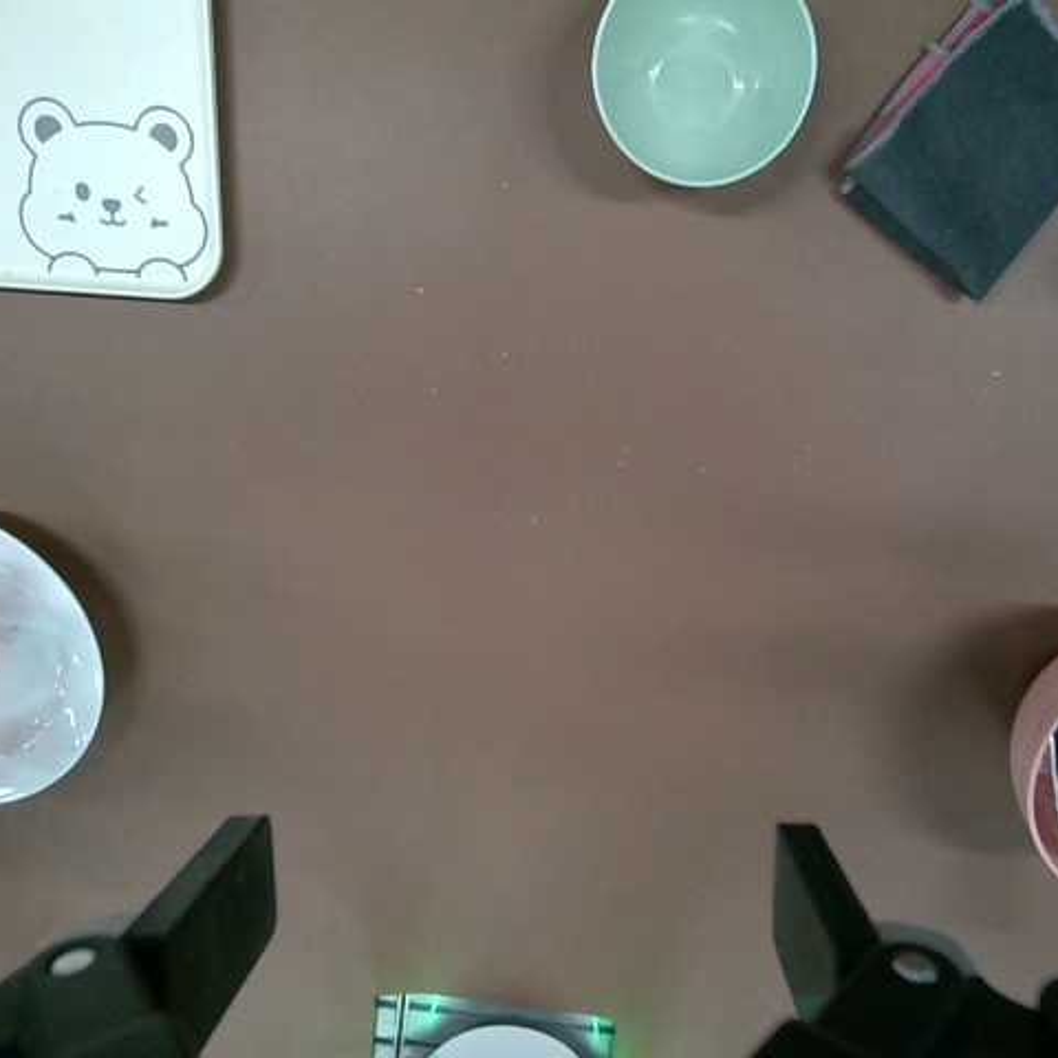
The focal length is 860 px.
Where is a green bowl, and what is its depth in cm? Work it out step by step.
Pixel: (702, 82)
Opposite edges: (596, 93), (812, 93)
Span in pixels = 812 − 596 = 216 px
Actual span ≈ 11.9 cm
Distance = focal length × actual span / span in pixels = 860 × 11.9 / 216 = 47.4 cm
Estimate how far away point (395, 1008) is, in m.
0.70
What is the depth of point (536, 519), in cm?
57.8
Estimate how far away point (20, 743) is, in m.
0.61
